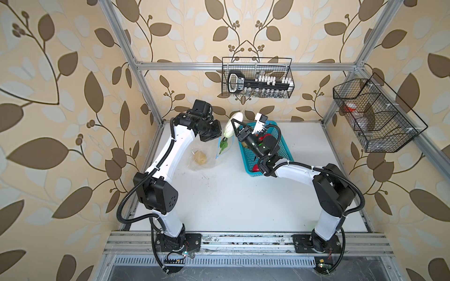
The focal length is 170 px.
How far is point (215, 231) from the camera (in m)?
0.78
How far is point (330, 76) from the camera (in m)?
1.00
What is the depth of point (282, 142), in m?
0.99
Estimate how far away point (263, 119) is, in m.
0.70
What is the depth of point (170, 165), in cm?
48.3
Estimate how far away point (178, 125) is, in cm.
55.0
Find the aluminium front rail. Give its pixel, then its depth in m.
(118, 242), 0.766 m
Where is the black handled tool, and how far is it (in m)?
(237, 83), 0.853 m
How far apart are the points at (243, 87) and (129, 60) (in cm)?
60.4
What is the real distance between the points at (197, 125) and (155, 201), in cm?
25.6
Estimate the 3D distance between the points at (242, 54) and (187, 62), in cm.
30.0
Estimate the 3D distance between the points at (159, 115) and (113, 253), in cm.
81.1
